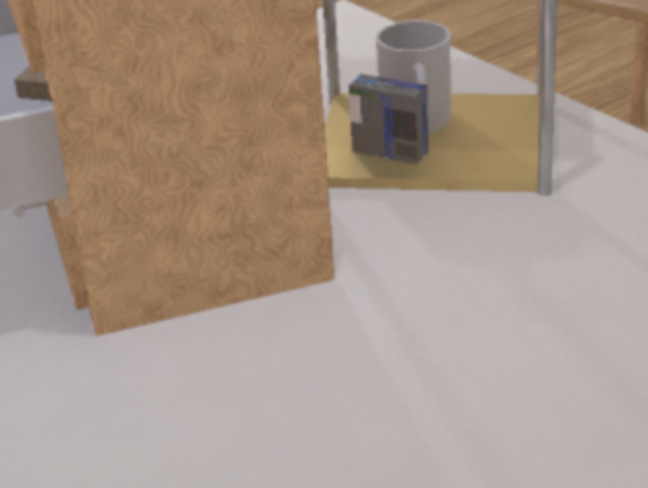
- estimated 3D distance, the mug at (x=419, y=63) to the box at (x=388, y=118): 7 cm
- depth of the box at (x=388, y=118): 133 cm
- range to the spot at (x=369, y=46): 162 cm
